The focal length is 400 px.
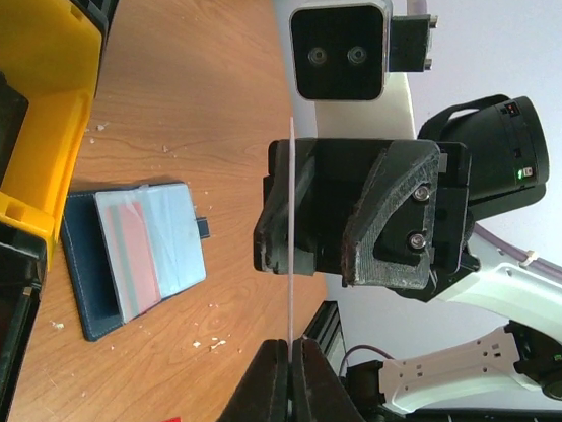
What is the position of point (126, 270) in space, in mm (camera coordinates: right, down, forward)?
(-114, 44, 292)

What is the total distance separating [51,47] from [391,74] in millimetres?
179

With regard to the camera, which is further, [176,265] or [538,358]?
[538,358]

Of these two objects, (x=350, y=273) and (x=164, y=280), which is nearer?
(x=350, y=273)

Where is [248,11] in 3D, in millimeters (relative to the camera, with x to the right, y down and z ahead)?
(-56, -338, 677)

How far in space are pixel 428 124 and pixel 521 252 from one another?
0.170 m

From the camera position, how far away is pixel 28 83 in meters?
0.235

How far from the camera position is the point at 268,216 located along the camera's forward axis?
13.4cm

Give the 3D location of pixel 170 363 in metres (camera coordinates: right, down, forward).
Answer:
(-0.097, 0.135, 0.346)

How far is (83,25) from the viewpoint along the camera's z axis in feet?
0.676

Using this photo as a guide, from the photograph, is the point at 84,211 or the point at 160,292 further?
the point at 160,292

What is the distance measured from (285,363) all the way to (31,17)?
0.213 meters

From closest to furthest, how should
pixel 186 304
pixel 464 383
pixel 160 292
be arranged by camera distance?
pixel 160 292 < pixel 186 304 < pixel 464 383

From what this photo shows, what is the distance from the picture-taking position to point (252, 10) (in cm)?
69.5

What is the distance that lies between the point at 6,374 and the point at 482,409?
3.097 ft

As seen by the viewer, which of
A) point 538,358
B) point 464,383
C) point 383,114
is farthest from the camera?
point 464,383

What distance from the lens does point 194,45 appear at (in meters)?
0.480

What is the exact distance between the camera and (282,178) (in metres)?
0.157

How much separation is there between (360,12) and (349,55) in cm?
1.8

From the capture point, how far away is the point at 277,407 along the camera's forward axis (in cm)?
6.4

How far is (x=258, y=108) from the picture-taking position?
2.141 feet

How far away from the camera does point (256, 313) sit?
1.721 ft

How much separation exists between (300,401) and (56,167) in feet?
0.672
